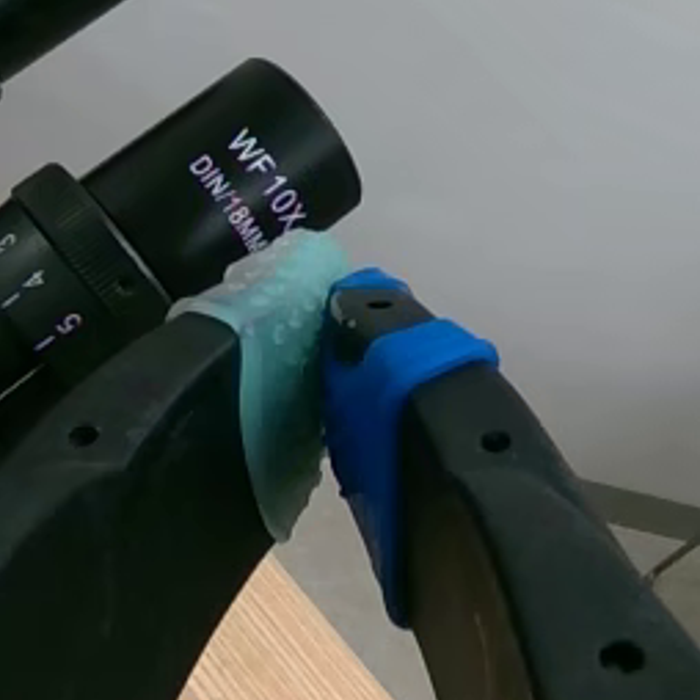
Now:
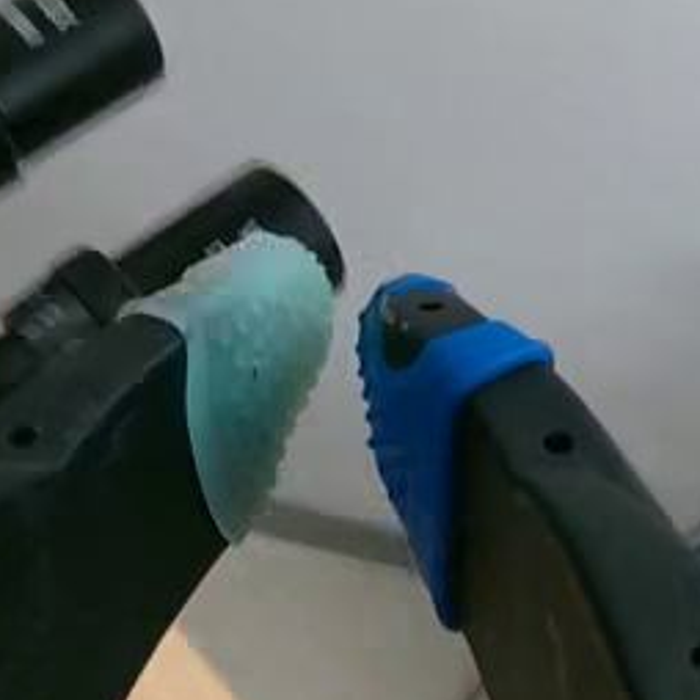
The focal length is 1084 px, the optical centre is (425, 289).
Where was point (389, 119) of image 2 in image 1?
[503, 42]
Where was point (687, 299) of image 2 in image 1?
out of view
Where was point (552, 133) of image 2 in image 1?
[676, 47]
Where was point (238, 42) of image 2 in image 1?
out of view
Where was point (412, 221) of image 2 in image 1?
[531, 148]
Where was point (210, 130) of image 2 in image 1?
[321, 64]
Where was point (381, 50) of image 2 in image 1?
out of view
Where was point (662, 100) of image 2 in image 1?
out of view
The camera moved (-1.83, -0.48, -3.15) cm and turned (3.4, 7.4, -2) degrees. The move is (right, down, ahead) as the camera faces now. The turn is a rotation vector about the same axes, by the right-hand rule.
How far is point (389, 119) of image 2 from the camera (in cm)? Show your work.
Match in image 1: (503, 42)
Lens distortion: small
Corrected for the turn = (503, 42) rotated by (-3.4, -7.4, 2) degrees = (370, 110)
Shift in x = 370 - 389 = -19 px
Pixels from centre = 370 - 425 = -55 px
Depth = (focal length × move right - pixels from centre × move ahead) / shift = (1084 × (-1.83) - (-55) × (-3.15)) / (-19) = (-1983.72 - 173.25) / (-19) = -2156.97 / (-19) = 113.5 cm
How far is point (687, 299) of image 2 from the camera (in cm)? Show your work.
Match in image 1: out of view, so can't triangulate
Estimated depth ≈ 130.9 cm
